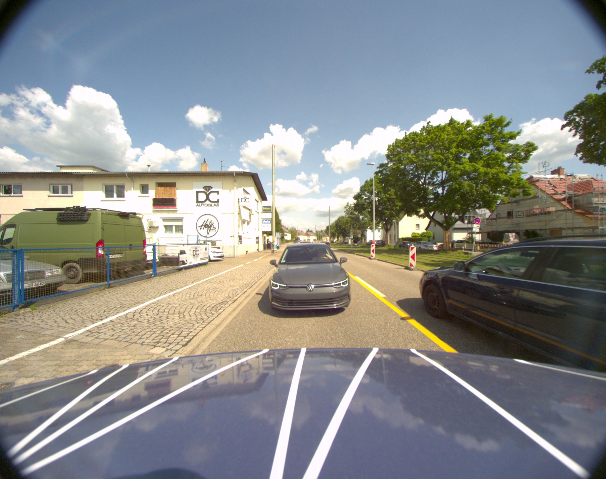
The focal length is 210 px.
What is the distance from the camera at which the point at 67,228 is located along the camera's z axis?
7027mm

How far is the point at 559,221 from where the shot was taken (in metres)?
24.4

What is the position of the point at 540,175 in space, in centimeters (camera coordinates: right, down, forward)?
(2843, -800, 2560)

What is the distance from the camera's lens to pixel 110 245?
24.5 ft

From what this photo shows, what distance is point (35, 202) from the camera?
60.2 feet

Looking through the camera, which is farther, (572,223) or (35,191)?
(572,223)

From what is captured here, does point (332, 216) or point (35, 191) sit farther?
point (332, 216)

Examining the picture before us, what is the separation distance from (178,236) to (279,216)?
5549cm

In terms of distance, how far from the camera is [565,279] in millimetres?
2099

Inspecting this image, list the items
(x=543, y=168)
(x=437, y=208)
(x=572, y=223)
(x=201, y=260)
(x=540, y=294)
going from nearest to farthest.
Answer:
(x=540, y=294), (x=201, y=260), (x=437, y=208), (x=572, y=223), (x=543, y=168)

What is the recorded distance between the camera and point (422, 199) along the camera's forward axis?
23.3m

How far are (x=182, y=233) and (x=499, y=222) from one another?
4209 centimetres

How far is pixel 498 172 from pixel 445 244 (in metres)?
8.11

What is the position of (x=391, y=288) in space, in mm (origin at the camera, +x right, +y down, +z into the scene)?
(2925, 1543, 7112)

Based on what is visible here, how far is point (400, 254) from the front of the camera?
921 inches

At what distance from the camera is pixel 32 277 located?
473 centimetres

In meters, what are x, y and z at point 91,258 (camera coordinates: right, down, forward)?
(-6.95, 0.53, 6.95)

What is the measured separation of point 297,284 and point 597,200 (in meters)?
36.6

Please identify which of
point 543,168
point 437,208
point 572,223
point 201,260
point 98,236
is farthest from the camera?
point 543,168

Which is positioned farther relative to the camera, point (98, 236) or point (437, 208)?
point (437, 208)

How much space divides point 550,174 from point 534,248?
35.6 ft

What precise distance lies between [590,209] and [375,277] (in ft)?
94.9

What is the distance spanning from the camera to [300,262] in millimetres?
7352
